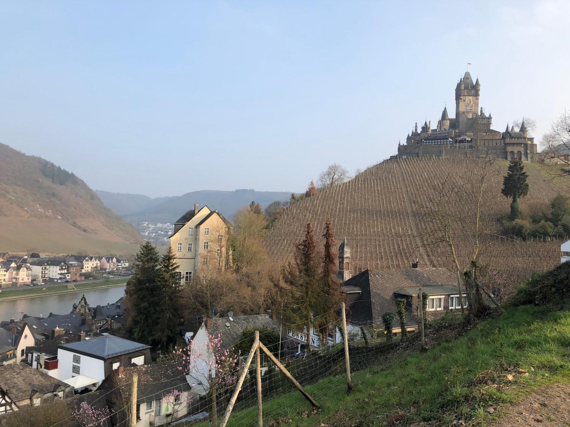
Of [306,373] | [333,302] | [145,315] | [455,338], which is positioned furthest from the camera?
[145,315]

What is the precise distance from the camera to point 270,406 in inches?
395

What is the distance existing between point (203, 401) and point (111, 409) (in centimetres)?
546

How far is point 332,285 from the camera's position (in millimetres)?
24062

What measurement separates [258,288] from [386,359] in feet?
87.6

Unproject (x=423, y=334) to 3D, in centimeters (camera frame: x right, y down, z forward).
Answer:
(371, 324, 1062)

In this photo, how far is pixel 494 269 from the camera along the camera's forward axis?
28.5 m

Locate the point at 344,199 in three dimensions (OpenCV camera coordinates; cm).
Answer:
(1148, -267, 7681)

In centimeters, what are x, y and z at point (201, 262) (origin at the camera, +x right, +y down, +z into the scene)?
(-979, 579, 4684)

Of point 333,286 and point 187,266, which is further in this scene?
point 187,266

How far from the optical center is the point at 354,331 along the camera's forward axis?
914 inches

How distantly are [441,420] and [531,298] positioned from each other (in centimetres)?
623

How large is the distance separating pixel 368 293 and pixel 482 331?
18100 mm

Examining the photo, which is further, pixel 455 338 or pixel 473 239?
pixel 473 239

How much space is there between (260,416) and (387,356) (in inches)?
257

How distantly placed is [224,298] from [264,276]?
4806 mm

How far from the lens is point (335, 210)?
7106 cm

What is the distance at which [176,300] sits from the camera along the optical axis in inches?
1487

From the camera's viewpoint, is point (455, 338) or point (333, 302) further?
point (333, 302)

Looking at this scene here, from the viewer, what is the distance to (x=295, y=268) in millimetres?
26234

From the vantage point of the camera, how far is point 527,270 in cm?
3775

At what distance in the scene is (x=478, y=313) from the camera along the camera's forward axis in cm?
1094

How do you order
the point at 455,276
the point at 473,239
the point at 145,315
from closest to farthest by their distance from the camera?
1. the point at 455,276
2. the point at 145,315
3. the point at 473,239
